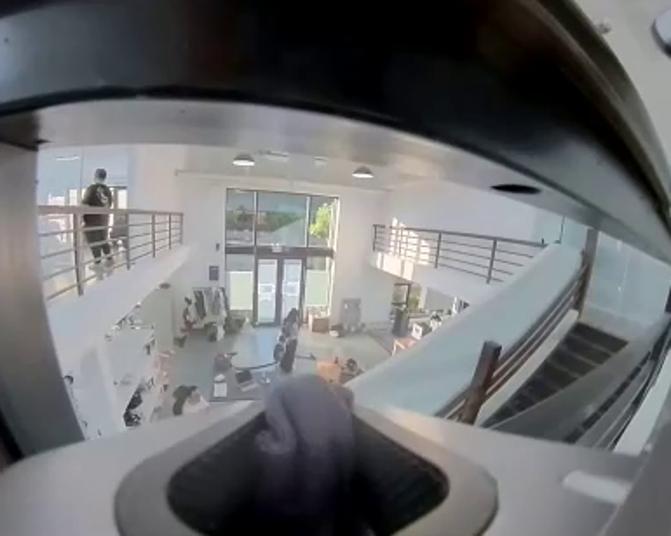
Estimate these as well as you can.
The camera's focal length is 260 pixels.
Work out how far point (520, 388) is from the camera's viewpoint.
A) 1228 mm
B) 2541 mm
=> B
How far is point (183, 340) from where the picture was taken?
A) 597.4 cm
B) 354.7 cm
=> A
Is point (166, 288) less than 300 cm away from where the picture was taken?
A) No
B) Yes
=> A
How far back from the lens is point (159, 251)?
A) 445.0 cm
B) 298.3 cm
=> A
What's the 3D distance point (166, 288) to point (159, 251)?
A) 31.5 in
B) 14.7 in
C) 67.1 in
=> C
